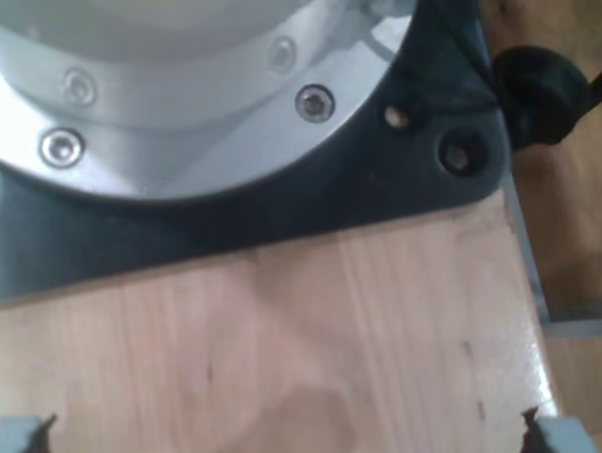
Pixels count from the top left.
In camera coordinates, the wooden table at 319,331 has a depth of 18.2 centimetres.
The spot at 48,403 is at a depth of 17.4 centimetres.
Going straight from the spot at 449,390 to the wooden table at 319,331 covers 3.2 centimetres.
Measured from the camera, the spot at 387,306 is 18.4 centimetres away.
